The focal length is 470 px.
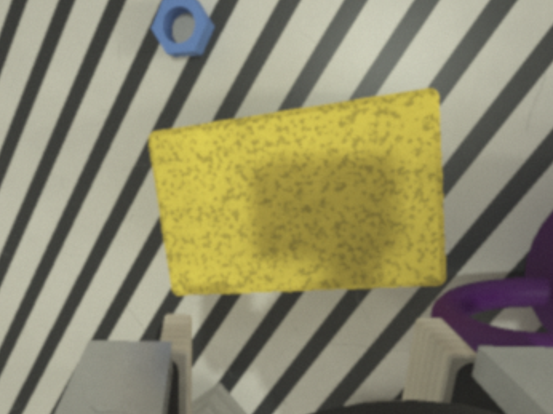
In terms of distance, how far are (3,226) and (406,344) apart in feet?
0.624

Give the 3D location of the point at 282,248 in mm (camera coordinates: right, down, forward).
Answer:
(1, 15, 163)

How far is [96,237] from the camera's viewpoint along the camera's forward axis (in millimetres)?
208

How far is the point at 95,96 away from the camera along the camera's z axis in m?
0.198

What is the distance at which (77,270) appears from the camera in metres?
0.212

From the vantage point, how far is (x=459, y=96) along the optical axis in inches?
7.06

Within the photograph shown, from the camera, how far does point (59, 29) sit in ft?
0.640

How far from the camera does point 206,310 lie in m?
0.205

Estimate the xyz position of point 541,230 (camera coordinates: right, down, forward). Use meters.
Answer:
(0.089, 0.009, 0.180)

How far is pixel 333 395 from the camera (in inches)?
8.00

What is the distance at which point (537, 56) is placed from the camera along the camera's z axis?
0.174 metres

